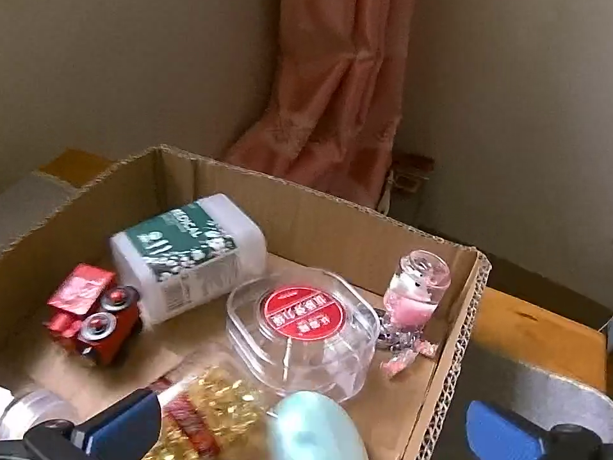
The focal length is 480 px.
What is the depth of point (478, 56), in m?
0.925
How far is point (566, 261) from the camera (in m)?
1.117
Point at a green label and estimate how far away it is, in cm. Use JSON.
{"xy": [184, 238], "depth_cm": 27.9}
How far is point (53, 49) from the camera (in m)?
0.427
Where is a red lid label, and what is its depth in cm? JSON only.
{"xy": [305, 313], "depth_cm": 24.9}
